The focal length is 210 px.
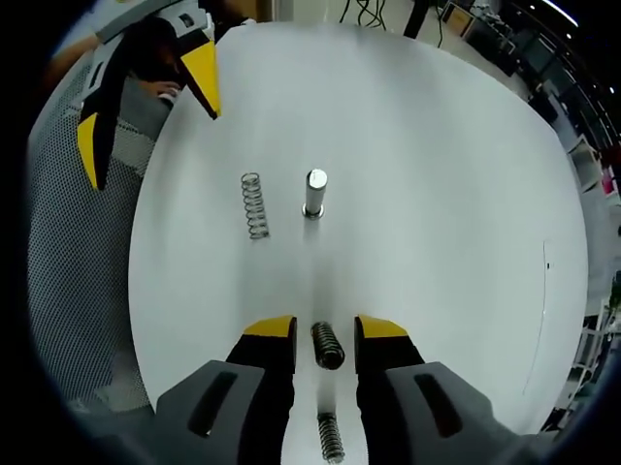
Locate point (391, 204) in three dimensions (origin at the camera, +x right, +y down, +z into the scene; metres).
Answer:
(0.064, -0.022, 0.170)

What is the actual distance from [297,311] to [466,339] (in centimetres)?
17.3

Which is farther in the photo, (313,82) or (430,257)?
(313,82)

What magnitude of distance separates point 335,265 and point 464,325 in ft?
0.485

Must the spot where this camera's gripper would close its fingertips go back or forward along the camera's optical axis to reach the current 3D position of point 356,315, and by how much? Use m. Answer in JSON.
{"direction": "forward", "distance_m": 0.022}

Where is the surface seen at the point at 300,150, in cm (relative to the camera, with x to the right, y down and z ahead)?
(-1.6, -7.3, 17.7)

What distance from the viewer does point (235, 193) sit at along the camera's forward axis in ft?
0.539

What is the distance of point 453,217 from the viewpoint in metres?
0.173

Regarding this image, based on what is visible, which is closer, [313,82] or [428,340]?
[428,340]

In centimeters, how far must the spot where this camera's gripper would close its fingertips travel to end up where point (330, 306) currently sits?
2.4

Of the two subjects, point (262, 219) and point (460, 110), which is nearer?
point (262, 219)

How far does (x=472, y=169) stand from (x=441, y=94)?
0.136 m

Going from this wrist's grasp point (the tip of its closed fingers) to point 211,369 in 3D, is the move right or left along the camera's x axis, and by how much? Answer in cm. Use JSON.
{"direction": "left", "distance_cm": 4.1}

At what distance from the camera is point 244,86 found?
0.196 meters

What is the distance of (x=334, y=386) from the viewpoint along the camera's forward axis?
133 mm

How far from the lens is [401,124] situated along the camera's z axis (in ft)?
0.637

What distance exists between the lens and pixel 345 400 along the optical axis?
0.129 m

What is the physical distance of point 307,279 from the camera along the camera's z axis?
0.499ft

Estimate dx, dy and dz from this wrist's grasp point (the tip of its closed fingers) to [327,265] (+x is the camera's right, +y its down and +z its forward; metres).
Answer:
(0.003, -0.035, 0.030)

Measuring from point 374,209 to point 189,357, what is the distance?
0.210 metres

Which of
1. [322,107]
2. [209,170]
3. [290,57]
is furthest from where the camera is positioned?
[290,57]

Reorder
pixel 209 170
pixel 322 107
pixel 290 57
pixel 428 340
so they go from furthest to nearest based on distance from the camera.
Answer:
pixel 290 57 → pixel 322 107 → pixel 209 170 → pixel 428 340

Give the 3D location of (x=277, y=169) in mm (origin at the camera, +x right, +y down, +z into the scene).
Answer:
(-35, -53, 171)

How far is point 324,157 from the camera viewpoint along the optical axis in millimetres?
177

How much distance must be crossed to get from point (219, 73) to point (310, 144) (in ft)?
0.653

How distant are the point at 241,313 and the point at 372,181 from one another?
0.156 metres

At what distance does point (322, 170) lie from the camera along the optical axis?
174 millimetres
